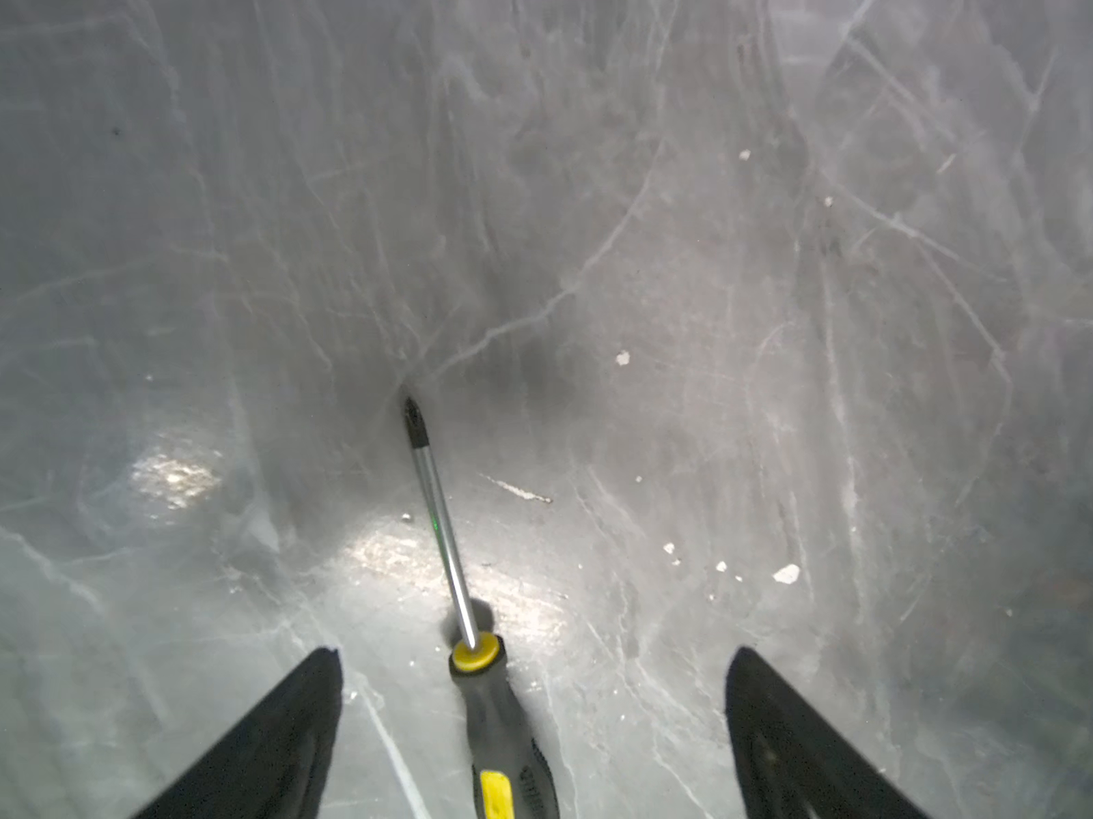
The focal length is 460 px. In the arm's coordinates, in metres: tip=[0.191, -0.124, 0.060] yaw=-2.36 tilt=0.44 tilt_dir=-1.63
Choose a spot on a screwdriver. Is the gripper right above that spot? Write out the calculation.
Screwdriver: at (475, 652)
Going straight down, the gripper lands at: (484, 556)
Gap right in the picture: about -0.006 m
Gap up in the picture: about -0.025 m
Picture right, in the arm's axes = (cos(yaw), sin(yaw)) = (cos(-2.36), sin(-2.36)) = (-0.710, -0.704)
Picture up, in the arm's axes = (-sin(yaw), cos(yaw)) = (0.704, -0.710)
Move = gap right * picture right + gap up * picture up = -0.006 * (-0.710, -0.704) + (-0.025) * (0.704, -0.710) = (-0.013, 0.022) m
Goal = tip + move = (0.191, -0.124) + (-0.013, 0.022) = (0.178, -0.102) m
Length of the move = sqrt((-0.013)^2 + 0.022^2) = 0.026 m
Lined up (within 0.02 m)? 0.026 >= 0.02, so no
